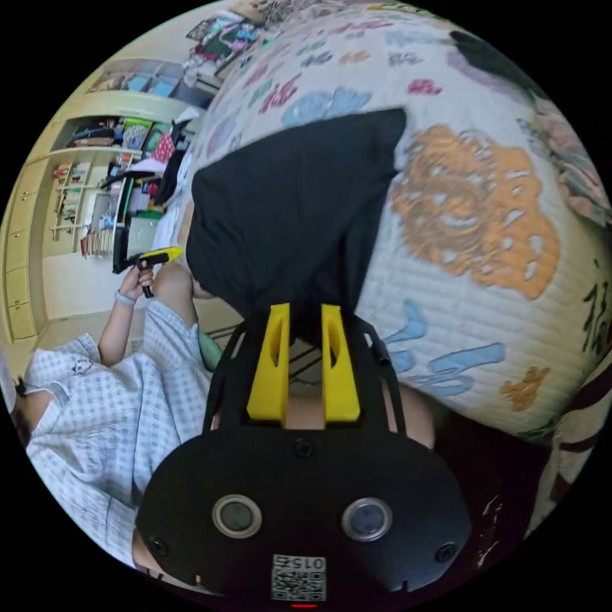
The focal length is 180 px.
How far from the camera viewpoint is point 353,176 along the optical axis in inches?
6.23

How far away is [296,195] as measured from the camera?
200mm

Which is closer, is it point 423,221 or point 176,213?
point 423,221

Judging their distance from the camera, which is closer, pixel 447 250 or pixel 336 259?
pixel 447 250

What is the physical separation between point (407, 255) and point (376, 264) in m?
0.033

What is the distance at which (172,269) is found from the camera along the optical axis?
0.544m

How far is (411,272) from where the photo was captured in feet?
0.490

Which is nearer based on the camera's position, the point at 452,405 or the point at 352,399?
the point at 352,399

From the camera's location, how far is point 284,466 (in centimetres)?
3.9

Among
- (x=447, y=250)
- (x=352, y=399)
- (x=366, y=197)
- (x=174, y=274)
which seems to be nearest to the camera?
(x=352, y=399)

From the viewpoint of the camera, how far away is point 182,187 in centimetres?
54.6

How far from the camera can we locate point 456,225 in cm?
11.8

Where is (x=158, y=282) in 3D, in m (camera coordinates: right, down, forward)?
(-0.531, -0.101, 0.505)

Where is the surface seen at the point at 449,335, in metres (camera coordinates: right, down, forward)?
(0.133, 0.023, 0.134)

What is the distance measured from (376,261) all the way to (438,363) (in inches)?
4.71

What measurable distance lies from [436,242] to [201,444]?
0.679 feet

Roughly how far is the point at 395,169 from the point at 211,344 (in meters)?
0.527

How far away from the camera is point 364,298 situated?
181 mm

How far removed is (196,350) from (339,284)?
1.461 feet

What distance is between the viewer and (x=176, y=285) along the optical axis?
1.721ft

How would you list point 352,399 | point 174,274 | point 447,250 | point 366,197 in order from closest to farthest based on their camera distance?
1. point 352,399
2. point 447,250
3. point 366,197
4. point 174,274

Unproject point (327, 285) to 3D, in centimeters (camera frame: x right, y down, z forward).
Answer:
(2.4, -2.9, 20.2)

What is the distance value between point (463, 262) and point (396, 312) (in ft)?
0.269
